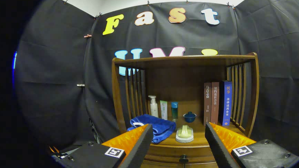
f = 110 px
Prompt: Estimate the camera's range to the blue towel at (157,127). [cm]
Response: approximately 45.9 cm

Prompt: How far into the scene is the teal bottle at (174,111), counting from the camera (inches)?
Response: approximately 24.5 in

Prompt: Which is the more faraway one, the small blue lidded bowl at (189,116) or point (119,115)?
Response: the small blue lidded bowl at (189,116)

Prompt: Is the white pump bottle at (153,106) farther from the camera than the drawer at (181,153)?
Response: yes

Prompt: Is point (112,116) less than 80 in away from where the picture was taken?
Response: yes

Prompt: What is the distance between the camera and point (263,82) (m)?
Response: approximately 0.559 m

